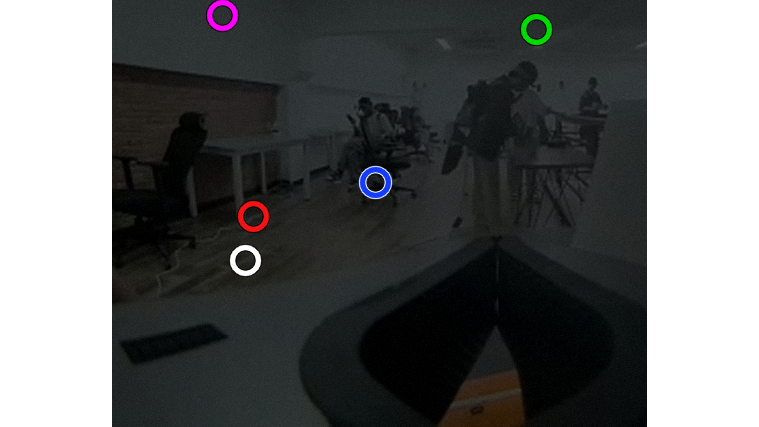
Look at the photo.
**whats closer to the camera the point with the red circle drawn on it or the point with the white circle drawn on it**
the point with the white circle drawn on it

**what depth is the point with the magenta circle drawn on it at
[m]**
3.05 m

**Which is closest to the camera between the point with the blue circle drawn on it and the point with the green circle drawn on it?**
the point with the green circle drawn on it

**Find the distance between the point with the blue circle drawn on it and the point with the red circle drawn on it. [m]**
1.67 m

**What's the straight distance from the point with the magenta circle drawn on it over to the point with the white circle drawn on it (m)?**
2.57 m

